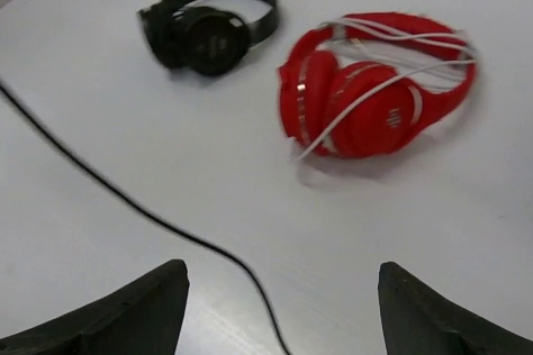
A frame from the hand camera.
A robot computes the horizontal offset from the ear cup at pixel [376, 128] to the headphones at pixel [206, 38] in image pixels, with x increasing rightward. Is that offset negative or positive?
negative
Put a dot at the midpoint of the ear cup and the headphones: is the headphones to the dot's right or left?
left
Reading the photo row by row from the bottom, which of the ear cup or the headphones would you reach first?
the ear cup
